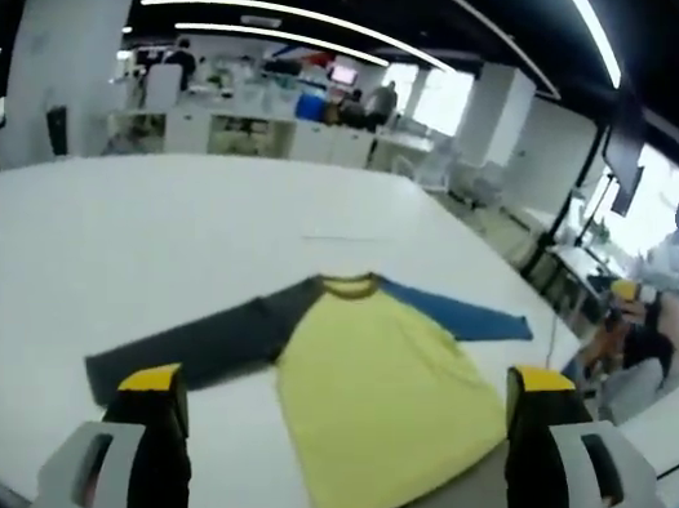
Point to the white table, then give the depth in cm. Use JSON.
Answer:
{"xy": [115, 249], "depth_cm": 43.9}

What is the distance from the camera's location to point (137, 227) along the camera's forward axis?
517 millimetres

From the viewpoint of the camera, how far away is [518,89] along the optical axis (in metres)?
3.048

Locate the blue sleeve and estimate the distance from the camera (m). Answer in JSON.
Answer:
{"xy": [464, 316], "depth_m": 0.565}

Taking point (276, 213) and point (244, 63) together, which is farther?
point (244, 63)

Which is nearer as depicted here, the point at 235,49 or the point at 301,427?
the point at 301,427

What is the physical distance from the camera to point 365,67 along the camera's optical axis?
6.278 metres

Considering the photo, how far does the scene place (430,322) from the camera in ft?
1.694

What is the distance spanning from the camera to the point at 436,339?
19.12 inches

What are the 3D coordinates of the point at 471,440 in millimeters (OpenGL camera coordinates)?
(203, -290, -315)

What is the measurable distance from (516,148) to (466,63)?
2.301 metres

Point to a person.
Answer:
(670, 255)

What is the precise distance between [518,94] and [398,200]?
13.184 ft

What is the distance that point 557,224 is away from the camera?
84.8 cm

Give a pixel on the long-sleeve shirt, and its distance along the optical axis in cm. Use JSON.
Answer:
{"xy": [373, 371], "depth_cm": 39.8}

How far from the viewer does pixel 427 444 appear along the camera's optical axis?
306 mm

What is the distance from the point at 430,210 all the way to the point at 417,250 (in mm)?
400

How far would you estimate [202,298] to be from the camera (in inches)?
16.73

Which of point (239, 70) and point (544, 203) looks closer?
point (544, 203)

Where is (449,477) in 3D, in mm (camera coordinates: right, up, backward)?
(151, -311, -261)

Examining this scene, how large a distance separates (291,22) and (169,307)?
274.16 inches
